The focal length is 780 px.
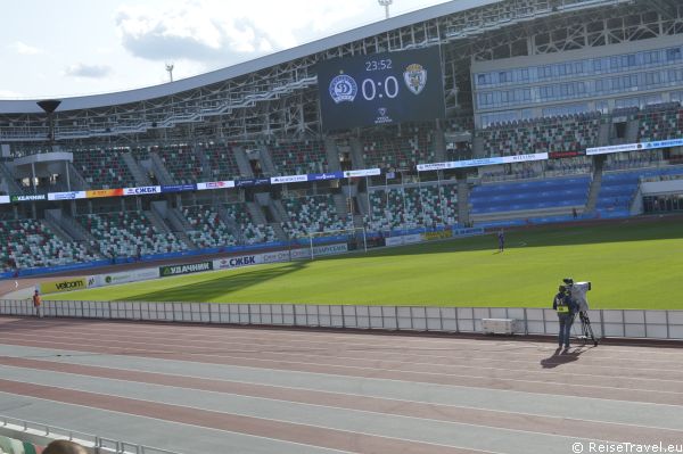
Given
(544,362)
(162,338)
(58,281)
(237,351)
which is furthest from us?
(58,281)

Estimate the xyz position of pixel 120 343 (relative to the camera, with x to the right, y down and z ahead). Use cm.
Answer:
(-898, 471, 3181)

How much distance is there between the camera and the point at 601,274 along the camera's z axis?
37.4 metres

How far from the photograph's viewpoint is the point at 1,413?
20.7 meters

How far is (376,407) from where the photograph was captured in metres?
17.8

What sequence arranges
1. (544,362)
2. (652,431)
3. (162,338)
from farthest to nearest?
1. (162,338)
2. (544,362)
3. (652,431)

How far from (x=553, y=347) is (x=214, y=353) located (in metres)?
11.5

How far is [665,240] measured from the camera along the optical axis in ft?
169

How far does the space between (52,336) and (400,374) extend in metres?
20.8

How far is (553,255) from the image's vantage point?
49906 millimetres

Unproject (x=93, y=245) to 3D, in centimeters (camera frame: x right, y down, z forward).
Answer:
(-2409, 177, 7631)

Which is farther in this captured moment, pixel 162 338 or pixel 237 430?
pixel 162 338

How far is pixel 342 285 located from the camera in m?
45.1

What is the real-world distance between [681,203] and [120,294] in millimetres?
57041

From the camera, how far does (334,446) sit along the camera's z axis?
15.5 meters

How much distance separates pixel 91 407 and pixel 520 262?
32.4 m

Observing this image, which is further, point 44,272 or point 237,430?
point 44,272

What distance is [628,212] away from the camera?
79.8 m

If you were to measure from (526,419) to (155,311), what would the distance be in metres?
25.8

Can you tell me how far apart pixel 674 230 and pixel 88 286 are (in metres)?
44.3

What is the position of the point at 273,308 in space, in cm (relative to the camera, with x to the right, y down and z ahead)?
(-280, 339, 3241)

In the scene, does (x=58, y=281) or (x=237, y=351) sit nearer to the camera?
(x=237, y=351)

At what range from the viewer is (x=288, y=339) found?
28703mm
